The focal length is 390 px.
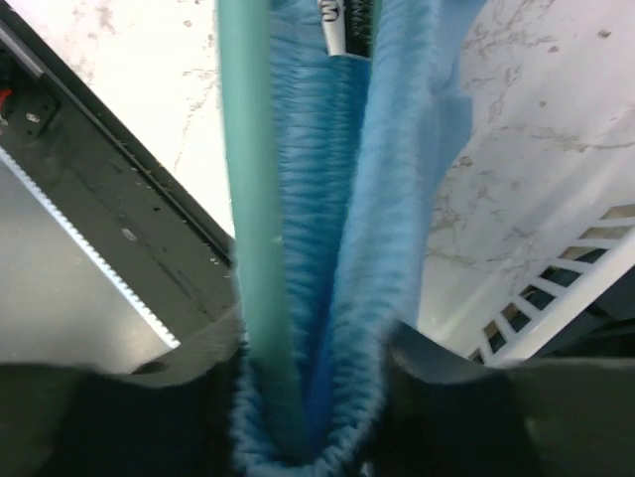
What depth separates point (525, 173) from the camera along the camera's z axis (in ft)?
1.18

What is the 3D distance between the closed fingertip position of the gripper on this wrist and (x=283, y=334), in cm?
6.1

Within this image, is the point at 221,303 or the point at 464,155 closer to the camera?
the point at 464,155

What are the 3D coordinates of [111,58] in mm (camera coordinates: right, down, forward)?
(-246, -218, 462)

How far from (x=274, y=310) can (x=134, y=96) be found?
0.46m

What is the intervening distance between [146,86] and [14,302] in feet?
1.14

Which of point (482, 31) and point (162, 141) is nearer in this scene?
point (482, 31)

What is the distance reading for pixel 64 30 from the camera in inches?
18.74

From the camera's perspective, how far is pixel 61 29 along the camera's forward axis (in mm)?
478

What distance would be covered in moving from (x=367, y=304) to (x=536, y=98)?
34.4 centimetres

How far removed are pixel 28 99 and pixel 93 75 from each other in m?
0.10

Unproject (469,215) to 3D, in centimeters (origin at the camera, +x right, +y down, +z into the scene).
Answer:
(15.0, -2.4, 37.6)

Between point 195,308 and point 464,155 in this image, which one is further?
point 195,308

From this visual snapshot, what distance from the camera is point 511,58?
0.36 m

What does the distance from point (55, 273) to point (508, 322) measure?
53.3 cm

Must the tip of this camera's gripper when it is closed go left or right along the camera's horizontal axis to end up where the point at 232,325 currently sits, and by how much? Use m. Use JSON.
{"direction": "left", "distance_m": 0.020}

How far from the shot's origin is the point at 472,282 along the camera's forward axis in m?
0.38

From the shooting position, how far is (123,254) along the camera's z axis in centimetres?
47.4

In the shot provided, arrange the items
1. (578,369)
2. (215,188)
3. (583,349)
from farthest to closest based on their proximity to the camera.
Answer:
(215,188) > (583,349) > (578,369)

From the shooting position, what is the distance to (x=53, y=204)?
0.50m

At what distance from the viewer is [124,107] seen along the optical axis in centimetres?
46.3

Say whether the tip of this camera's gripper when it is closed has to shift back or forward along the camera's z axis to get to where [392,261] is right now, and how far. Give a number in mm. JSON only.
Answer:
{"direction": "back", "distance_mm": 37}

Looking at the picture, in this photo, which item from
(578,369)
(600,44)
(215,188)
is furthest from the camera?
(215,188)

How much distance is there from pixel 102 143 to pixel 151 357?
27.0cm

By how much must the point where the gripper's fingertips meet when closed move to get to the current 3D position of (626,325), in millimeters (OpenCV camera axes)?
(204, 35, 101)

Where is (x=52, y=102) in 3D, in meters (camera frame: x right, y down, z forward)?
(-0.330, -0.171, 0.480)

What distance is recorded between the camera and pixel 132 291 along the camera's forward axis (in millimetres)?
475
